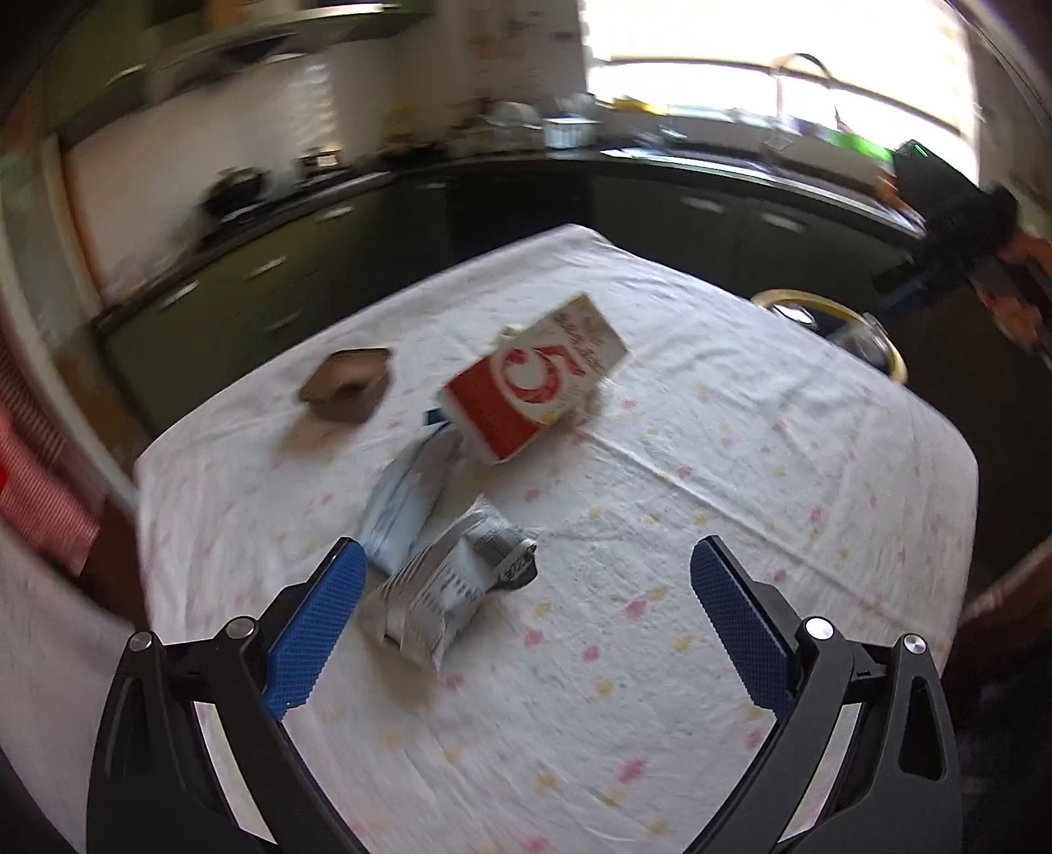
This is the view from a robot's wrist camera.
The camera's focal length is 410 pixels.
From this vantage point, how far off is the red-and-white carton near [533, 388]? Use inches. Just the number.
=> 8.7
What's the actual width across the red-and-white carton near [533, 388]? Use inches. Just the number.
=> 2.2
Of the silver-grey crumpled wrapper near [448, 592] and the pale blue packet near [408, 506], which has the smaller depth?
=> silver-grey crumpled wrapper
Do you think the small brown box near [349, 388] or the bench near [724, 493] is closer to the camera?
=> bench
